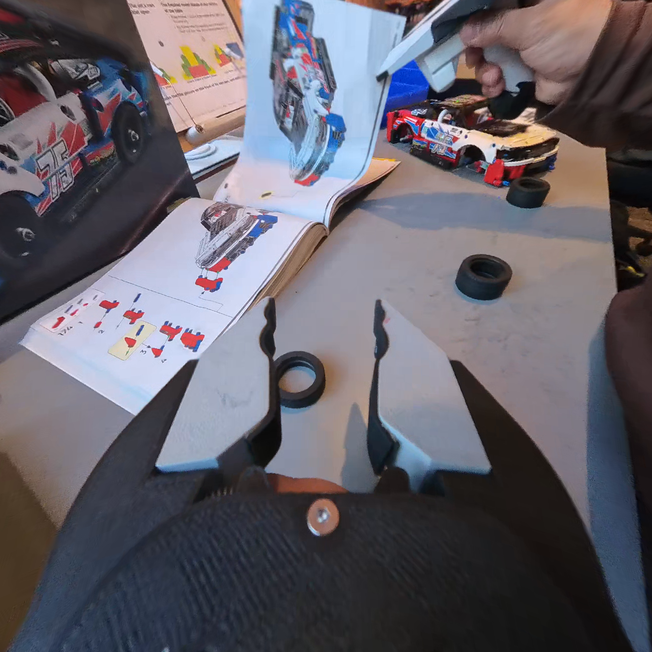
Determine whether the surface at (74, 353) is located at a distance greater than 52 cm from the camera. Answer yes or no.
No.
Work out whether the surface at (256, 556) or the surface at (452, 157) is the more distant one.
surface at (452, 157)
Need depth of the surface at (240, 57) from the camera. [cm] Leave out the unit.
49.8
How much distance separates the camera from the surface at (82, 92) in cm? Leave out the unit.
25.8
So how far away from us is the surface at (339, 108) in this picture in cm? Leave out the unit.
32.2
Give an estimate of the distance between the surface at (452, 157) and the surface at (74, 353). [cm] Leave out the unit.
54.8
What's the depth to the surface at (602, 142) in cm? Leave out the unit.
28.0
what is distance between the surface at (339, 108) and the surface at (82, 92)
[cm] Leave out the unit.
25.7
